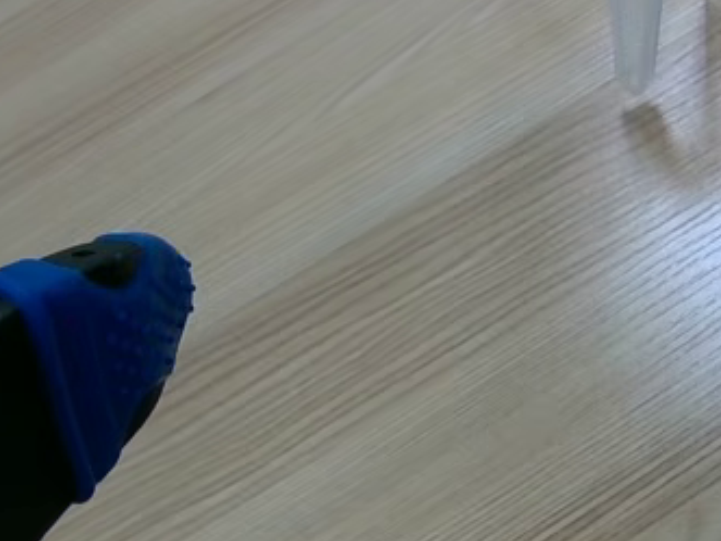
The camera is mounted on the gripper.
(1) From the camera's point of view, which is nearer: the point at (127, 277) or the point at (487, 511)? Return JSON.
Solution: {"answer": "point at (127, 277)"}
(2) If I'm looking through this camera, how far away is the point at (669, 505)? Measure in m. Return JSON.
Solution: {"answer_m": 0.259}
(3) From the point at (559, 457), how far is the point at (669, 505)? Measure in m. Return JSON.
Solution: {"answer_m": 0.039}
